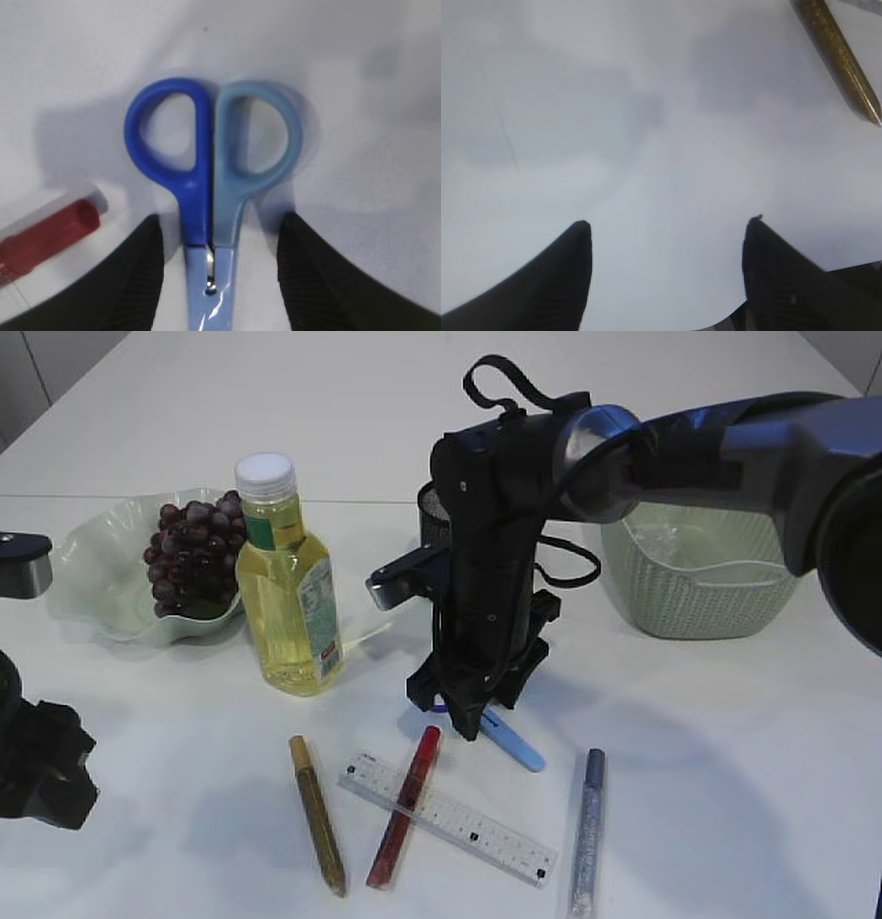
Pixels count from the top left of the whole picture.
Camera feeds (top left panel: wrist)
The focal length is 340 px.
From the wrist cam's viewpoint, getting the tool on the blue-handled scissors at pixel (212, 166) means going up.
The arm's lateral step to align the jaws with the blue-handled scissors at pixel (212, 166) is 2 mm left.
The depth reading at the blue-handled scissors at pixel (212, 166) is 105 mm.
